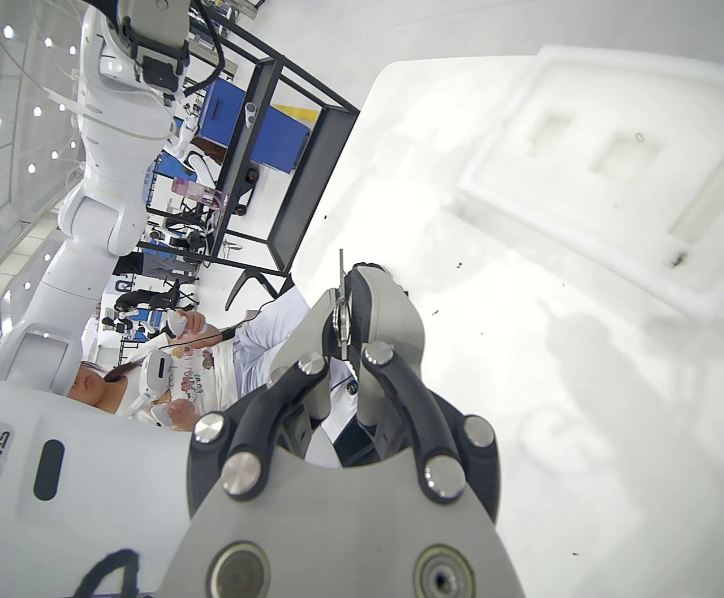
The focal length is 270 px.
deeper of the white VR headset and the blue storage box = the blue storage box
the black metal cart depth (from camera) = 1.123 m
